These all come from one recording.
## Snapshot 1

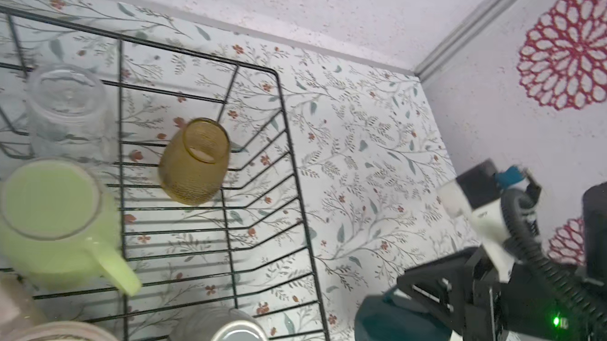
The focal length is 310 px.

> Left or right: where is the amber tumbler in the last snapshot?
Left.
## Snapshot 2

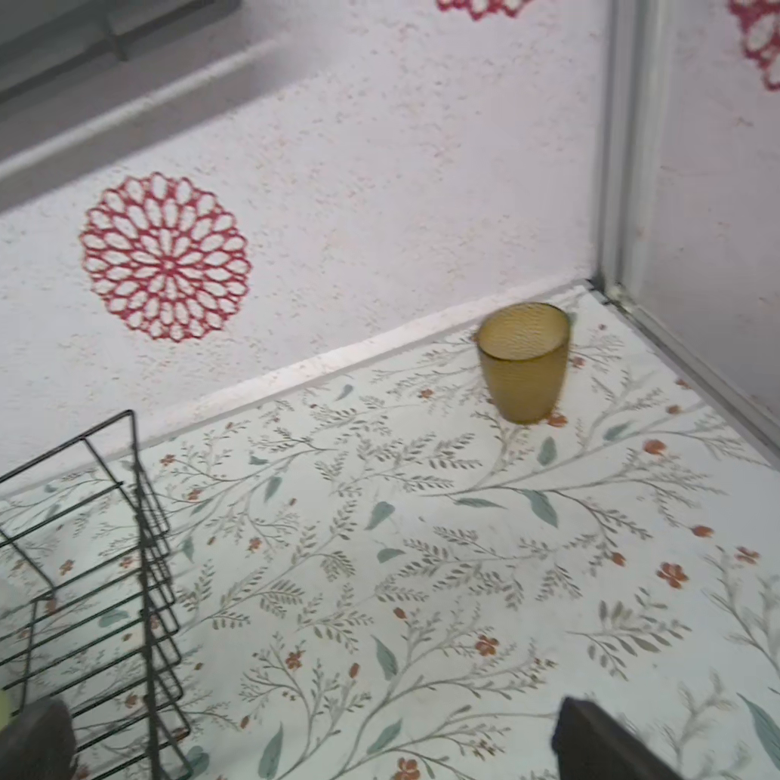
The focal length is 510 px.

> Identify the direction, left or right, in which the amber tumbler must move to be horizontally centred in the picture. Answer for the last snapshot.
Left.
